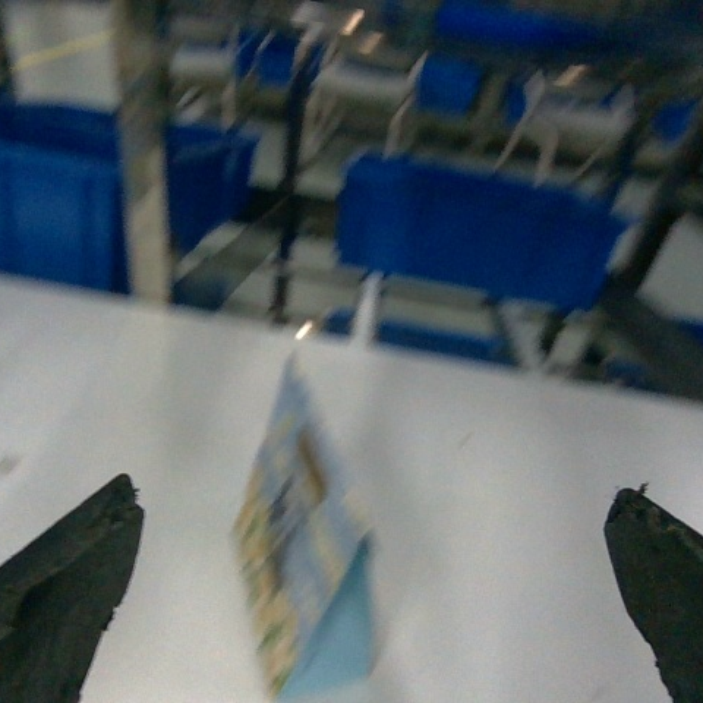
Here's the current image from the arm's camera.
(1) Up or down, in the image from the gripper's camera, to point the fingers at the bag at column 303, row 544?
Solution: Down.
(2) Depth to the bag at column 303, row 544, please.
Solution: About 304 mm.
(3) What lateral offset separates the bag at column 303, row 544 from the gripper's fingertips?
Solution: Left: 20 mm.
